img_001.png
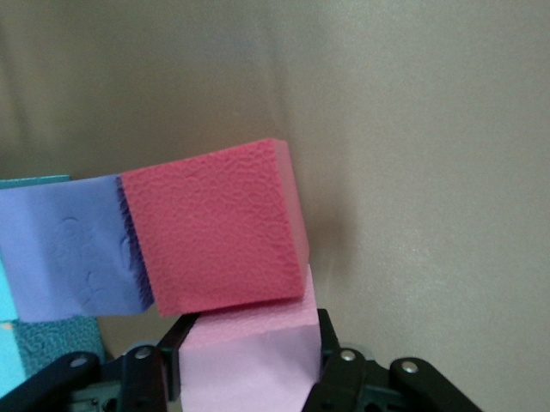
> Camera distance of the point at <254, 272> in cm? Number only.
12.3
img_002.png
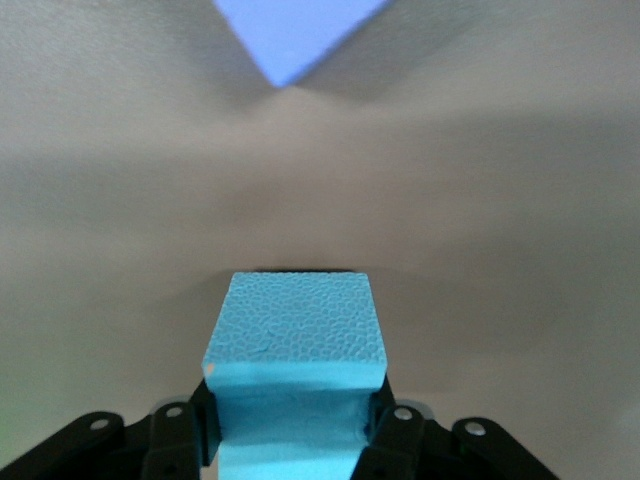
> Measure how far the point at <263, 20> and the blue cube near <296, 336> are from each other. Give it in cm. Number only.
9.4
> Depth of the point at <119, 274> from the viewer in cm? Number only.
18.1
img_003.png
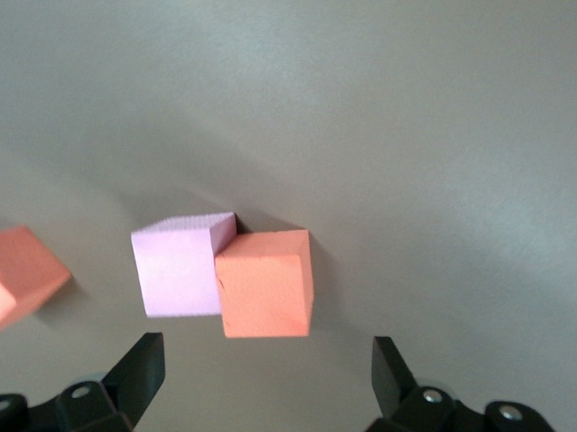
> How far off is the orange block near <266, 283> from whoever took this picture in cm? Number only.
24.0
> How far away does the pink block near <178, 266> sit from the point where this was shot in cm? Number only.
24.8
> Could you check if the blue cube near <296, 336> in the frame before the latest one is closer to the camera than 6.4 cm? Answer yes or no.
No.
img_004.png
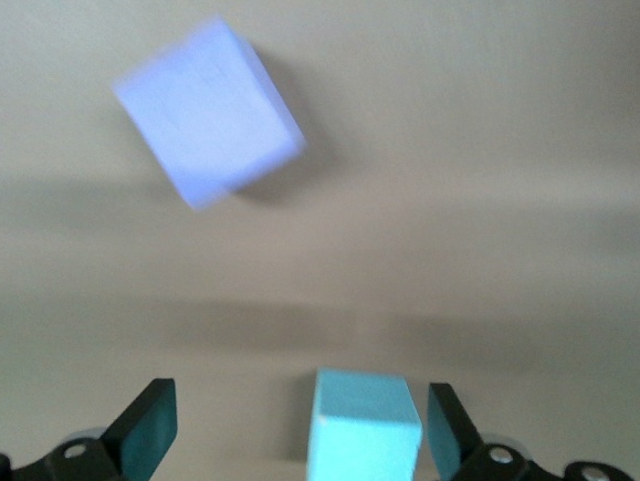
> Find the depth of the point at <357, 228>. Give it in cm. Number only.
26.1
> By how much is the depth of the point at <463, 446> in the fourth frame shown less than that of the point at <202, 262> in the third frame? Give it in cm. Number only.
13.2
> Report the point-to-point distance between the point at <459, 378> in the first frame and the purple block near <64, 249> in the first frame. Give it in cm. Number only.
20.6
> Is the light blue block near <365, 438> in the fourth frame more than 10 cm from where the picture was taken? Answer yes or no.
Yes.
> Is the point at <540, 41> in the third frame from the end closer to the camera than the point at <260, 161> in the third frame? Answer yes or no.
Yes.
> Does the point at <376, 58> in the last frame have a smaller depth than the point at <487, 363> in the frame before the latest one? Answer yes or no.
Yes.
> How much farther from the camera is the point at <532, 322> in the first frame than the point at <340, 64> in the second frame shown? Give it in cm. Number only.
2.5
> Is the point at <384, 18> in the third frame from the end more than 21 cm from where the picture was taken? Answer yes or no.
No.
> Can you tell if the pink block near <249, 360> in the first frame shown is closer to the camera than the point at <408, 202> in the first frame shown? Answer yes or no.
Yes.
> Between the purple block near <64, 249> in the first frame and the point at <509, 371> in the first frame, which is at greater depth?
point at <509, 371> in the first frame
